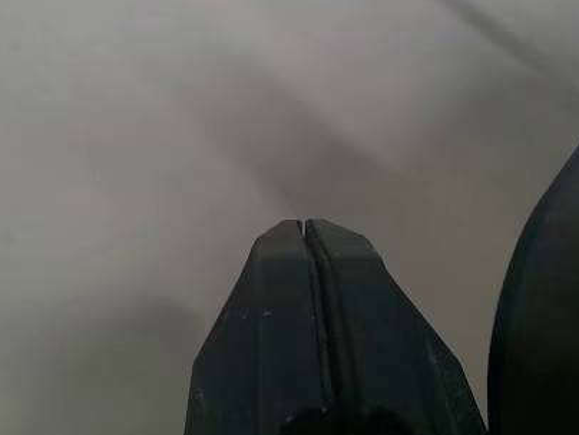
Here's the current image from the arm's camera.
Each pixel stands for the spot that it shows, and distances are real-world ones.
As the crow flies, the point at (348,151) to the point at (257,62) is two inches.
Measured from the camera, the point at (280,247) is three inches away.
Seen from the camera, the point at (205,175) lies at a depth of six inches.
